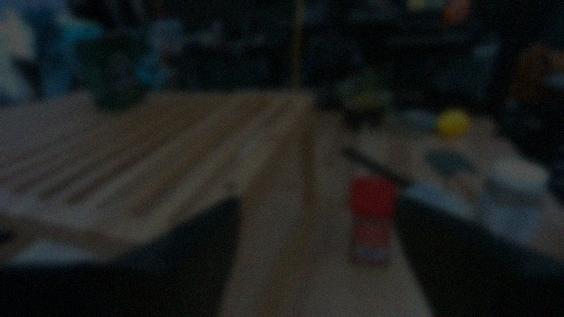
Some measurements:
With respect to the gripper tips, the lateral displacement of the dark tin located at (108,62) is 20.8 cm left.
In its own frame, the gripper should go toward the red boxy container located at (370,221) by 7.7 cm right and 10.1 cm down.
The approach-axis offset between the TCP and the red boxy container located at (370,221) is 15.5 cm.
